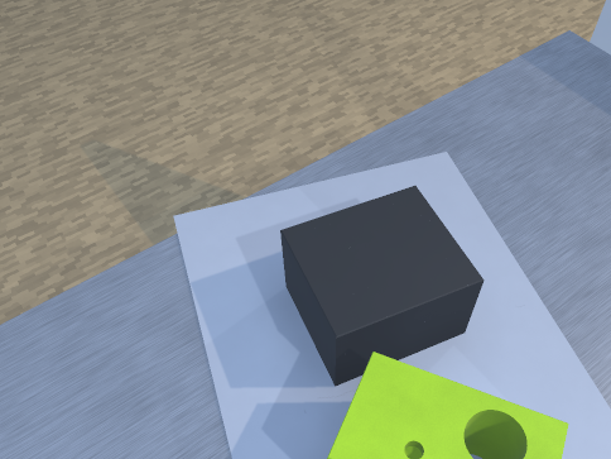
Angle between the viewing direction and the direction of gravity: 40°
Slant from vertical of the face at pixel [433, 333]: 0°
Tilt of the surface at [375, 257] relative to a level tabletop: 0°
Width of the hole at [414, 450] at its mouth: 1 cm
